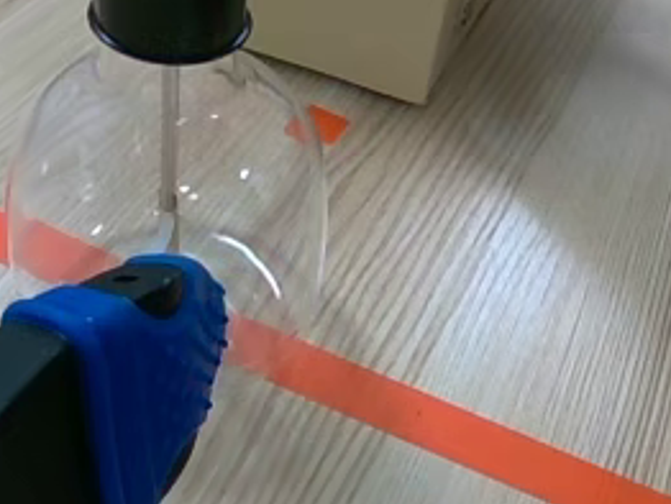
Question: Would you say the surface at (x=126, y=226) is behind the surface at (x=546, y=165), depth-wise, from the camera's view?
Answer: no

Question: Taking 21 inches as the threshold, is the surface at (x=72, y=177) beyond it from the camera?
Answer: no

Question: Which is nearer to the camera, would you say: the surface at (x=62, y=349) or the surface at (x=201, y=479)?
Answer: the surface at (x=62, y=349)

